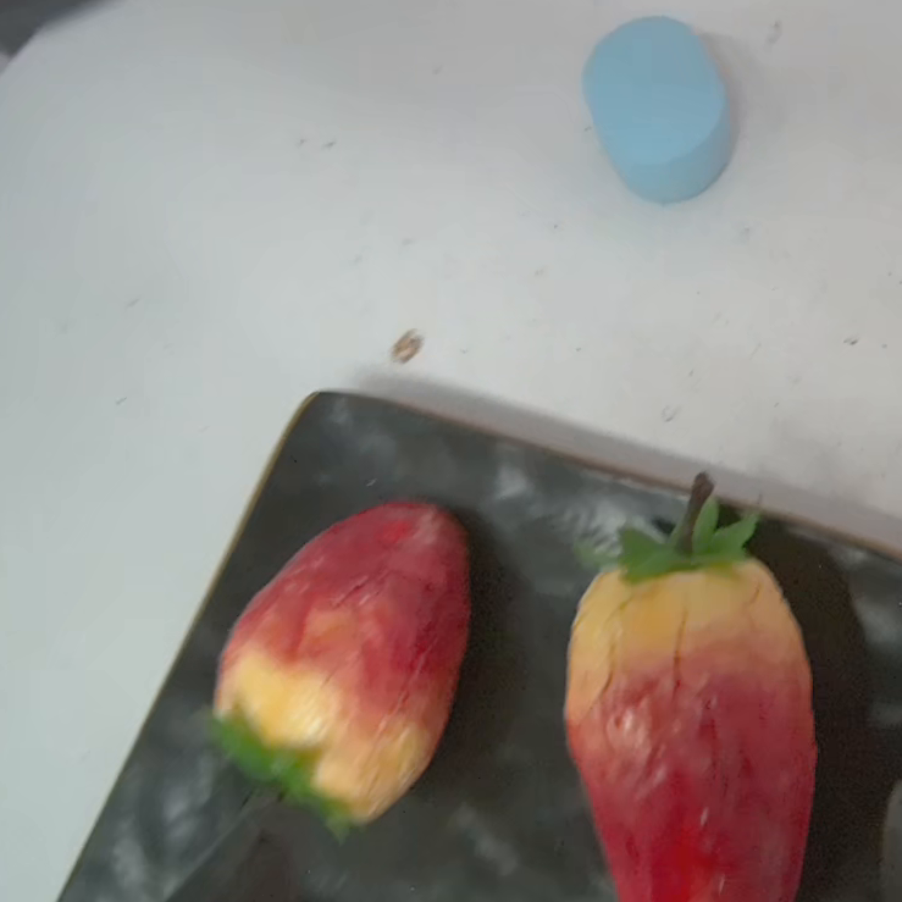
Q1. Does the light-blue blob have a width larger than 2 centimeters?
A1. Yes.

Q2. Using depth, how far is the red-and-yellow strawberry at (692, 729) from the light-blue blob at (656, 112)? Reply in plain English.
A2. Measured in 3D, the distance from the red-and-yellow strawberry to the light-blue blob is 16.6 centimeters.

Q3. From where this photo was taken, how far away is the red-and-yellow strawberry? Reply in plain English.
A3. From where the picture was taken, the red-and-yellow strawberry is about 15.2 centimeters away.

Q4. For this image, determine the depth of the light-blue blob. Reply in plain English.
A4. From the lens, the light-blue blob is about 25.0 centimeters away.

